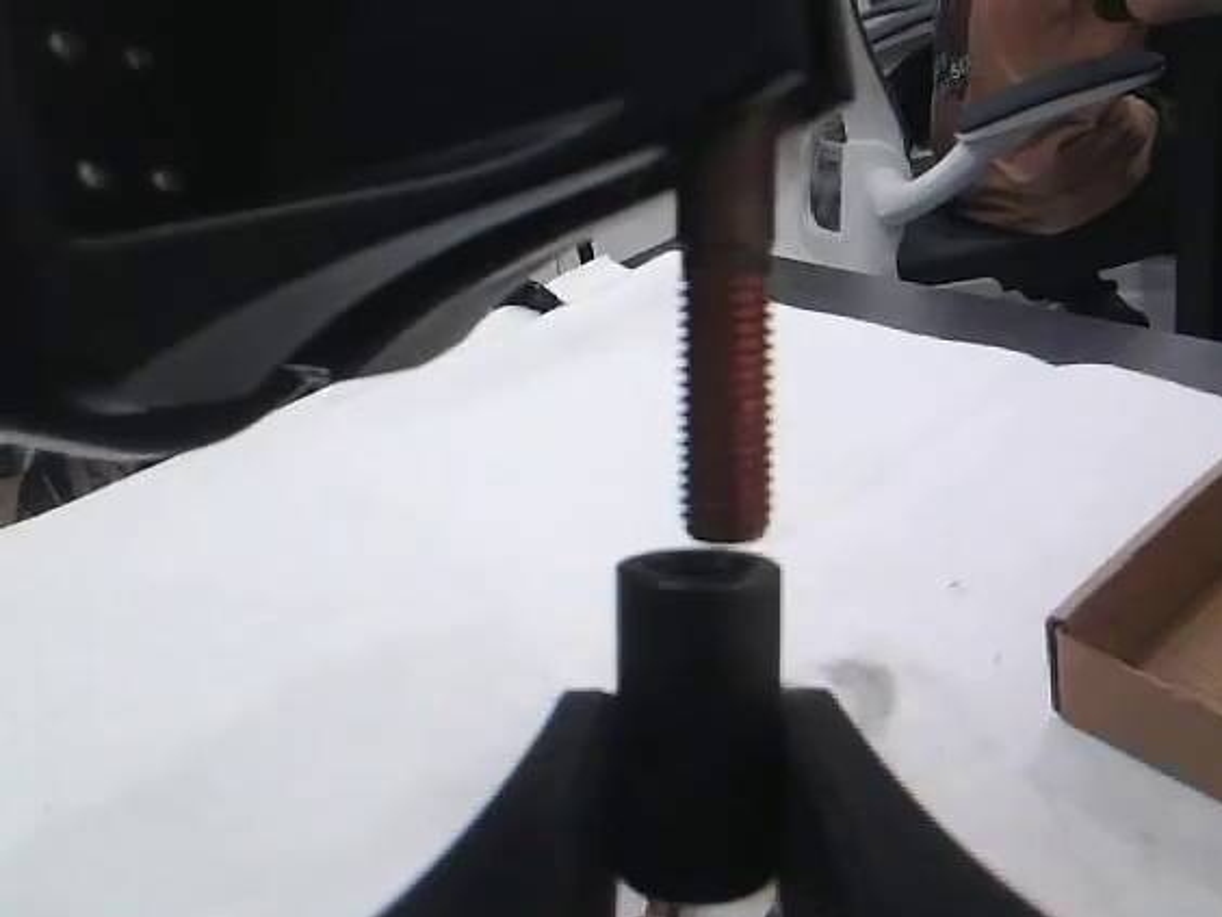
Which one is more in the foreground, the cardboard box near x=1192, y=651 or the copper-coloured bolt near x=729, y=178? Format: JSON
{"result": "copper-coloured bolt"}

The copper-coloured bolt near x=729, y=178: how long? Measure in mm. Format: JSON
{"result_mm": 43}

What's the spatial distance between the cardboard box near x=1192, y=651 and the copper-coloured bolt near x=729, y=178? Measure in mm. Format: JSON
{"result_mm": 332}

